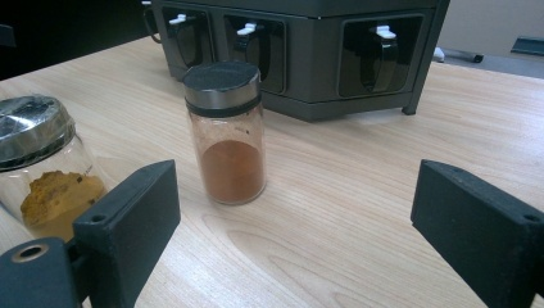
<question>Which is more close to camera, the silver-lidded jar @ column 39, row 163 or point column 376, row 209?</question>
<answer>Pretty sure it's the silver-lidded jar @ column 39, row 163.</answer>
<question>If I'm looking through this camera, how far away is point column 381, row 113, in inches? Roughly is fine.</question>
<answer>Roughly 16 in.</answer>
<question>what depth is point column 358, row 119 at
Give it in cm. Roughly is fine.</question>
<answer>Depth: 40 cm.</answer>
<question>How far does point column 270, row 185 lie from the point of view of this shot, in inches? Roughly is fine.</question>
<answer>It's roughly 12 in from the lens.</answer>
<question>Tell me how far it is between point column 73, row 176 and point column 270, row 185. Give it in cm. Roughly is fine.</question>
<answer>It's about 18 cm.</answer>
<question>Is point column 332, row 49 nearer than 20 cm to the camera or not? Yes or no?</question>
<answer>no</answer>
